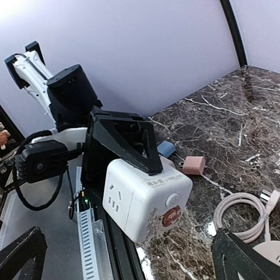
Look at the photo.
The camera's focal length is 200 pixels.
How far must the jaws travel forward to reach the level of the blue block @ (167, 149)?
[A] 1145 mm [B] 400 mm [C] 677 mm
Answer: [B] 400 mm
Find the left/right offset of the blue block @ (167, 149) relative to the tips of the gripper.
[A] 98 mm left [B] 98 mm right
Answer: [B] 98 mm right
